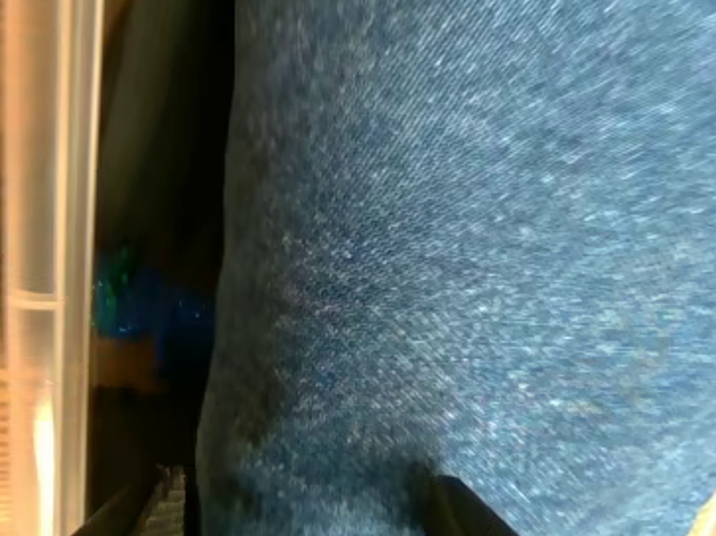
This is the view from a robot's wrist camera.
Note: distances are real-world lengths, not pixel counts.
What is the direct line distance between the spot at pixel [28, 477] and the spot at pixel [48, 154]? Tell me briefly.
Looks like 14.0 cm.
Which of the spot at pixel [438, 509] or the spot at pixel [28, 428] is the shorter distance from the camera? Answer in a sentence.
It looks like the spot at pixel [438, 509] is nearer.
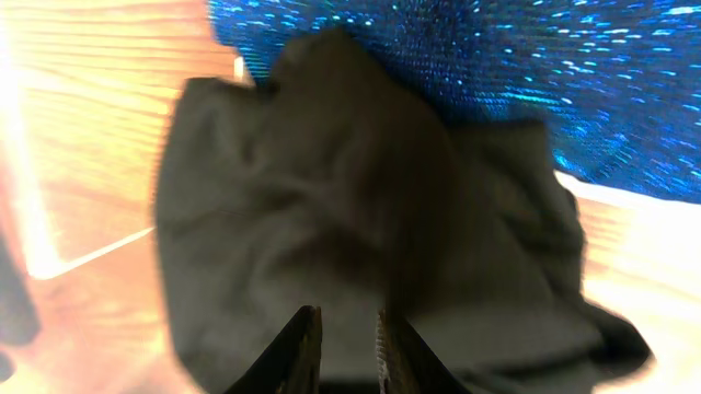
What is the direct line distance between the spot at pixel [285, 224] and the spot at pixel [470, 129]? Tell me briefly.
Looks like 8.6 cm.
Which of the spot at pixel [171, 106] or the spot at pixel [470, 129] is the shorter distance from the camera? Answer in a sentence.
It looks like the spot at pixel [470, 129] is nearer.
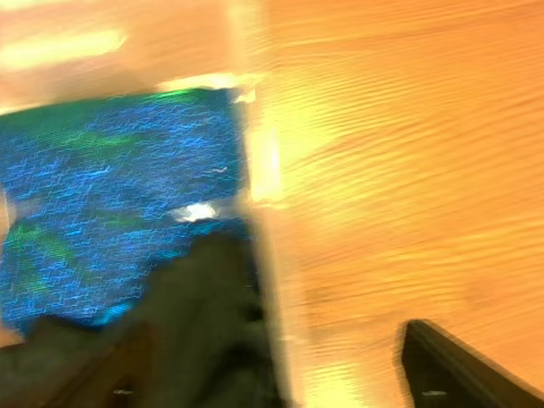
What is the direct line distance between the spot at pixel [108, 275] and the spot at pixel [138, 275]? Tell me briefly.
Looks like 2.4 cm.
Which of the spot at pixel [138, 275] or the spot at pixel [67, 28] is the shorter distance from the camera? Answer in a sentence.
It looks like the spot at pixel [138, 275] is nearer.
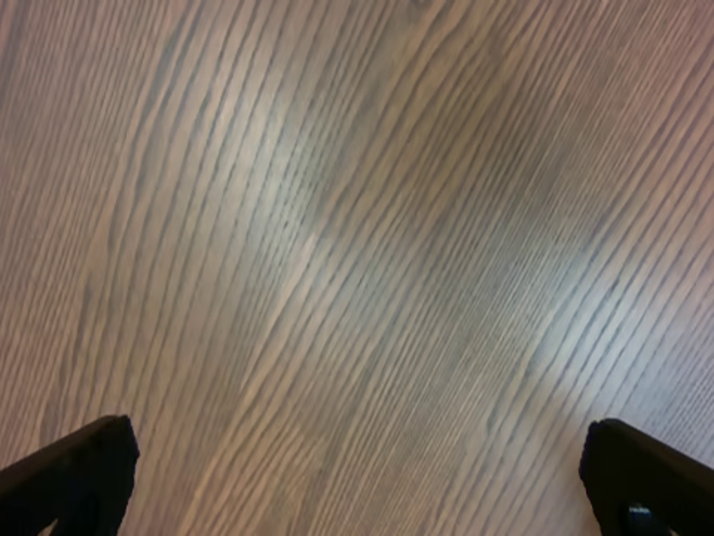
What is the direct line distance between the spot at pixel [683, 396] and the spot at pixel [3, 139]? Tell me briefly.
Looks like 47.7 cm.
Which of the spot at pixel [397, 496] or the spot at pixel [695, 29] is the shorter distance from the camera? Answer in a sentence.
It looks like the spot at pixel [695, 29] is nearer.
